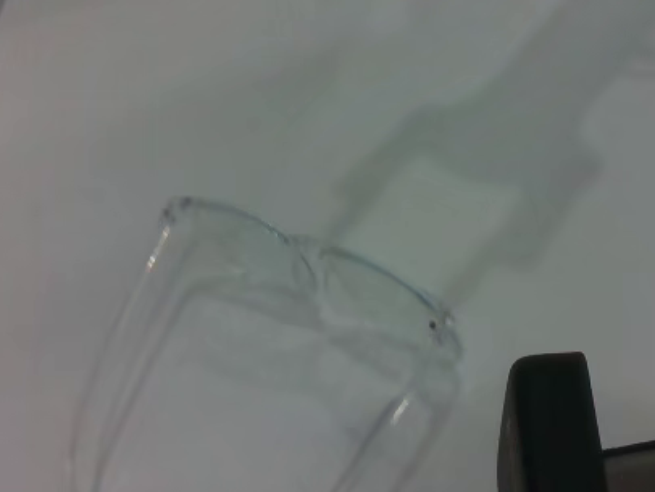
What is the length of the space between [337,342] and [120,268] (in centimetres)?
13.3

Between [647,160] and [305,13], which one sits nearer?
[647,160]

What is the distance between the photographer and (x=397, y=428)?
0.348m

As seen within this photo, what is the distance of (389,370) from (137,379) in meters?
0.115

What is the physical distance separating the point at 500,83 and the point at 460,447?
175 millimetres

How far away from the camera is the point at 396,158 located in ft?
1.412

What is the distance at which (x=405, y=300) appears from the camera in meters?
0.382

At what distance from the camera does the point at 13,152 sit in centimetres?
56.3

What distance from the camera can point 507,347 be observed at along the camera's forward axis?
34.9cm

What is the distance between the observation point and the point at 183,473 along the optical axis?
37.6cm

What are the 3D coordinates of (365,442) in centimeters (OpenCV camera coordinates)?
(1.4, 7.0, 35.0)

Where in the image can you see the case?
(550, 491)

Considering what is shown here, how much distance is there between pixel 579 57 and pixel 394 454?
0.192 m

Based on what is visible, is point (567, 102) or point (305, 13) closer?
point (567, 102)

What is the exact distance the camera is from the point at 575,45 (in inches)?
16.78

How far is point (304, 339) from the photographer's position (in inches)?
15.38

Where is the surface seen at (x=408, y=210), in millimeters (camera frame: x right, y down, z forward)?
(34, -15, 409)

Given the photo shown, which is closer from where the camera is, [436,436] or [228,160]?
[436,436]

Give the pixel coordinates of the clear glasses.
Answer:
(318, 271)
